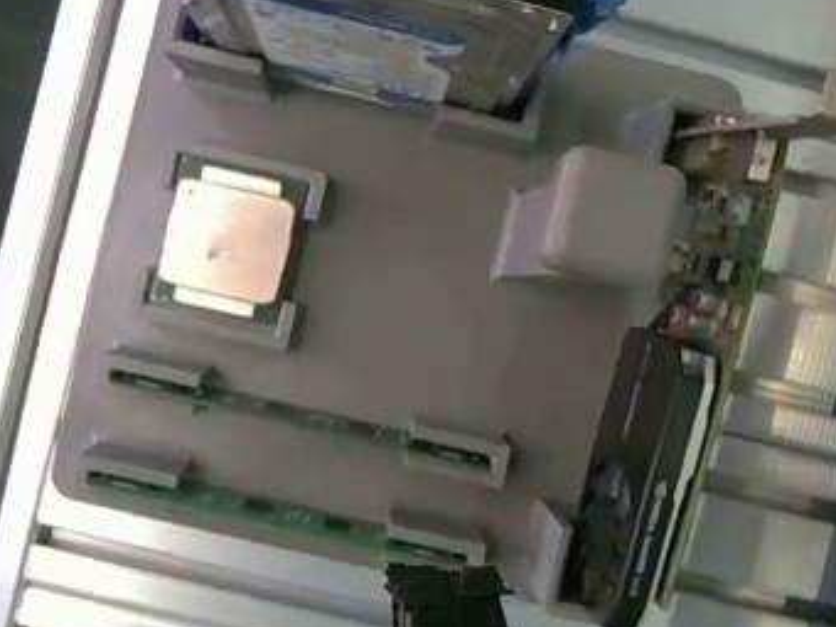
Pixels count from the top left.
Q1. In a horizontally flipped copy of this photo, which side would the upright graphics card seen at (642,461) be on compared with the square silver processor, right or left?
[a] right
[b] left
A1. b

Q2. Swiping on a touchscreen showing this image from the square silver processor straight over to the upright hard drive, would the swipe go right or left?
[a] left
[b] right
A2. b

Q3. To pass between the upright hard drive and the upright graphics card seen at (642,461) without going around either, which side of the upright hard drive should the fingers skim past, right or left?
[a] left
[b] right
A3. b

